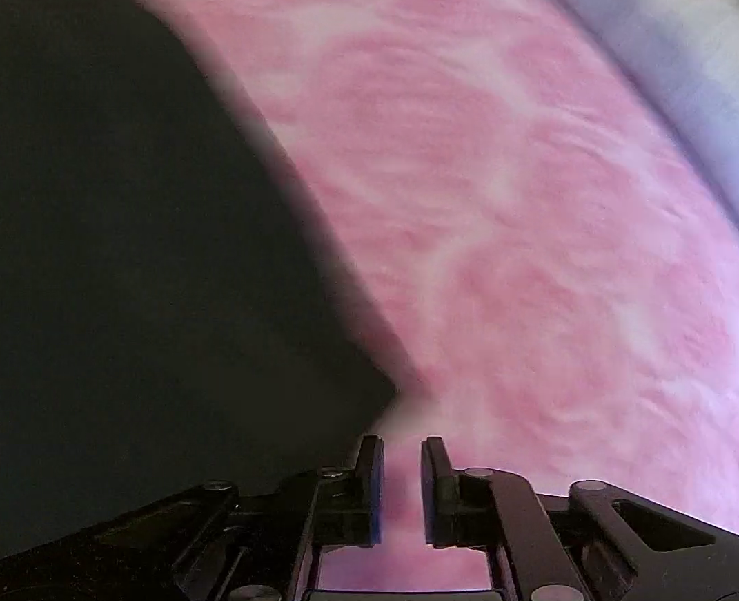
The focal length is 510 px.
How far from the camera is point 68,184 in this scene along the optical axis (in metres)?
0.127

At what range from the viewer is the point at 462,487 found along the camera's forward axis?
0.094m

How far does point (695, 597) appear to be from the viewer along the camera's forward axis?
47 mm

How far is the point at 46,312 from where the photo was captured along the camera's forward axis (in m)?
0.116

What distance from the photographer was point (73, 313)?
0.389ft

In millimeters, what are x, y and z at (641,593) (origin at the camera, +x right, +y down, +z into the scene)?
(34, 37, 50)

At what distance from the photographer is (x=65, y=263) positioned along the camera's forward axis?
121 mm

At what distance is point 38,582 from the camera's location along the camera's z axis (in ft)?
0.166

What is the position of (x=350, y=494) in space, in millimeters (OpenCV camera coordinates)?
(-4, 38, 95)

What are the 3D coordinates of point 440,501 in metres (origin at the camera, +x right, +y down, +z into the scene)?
(0.013, 0.038, 0.091)

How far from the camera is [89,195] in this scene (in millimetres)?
128

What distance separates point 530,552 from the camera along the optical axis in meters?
0.064
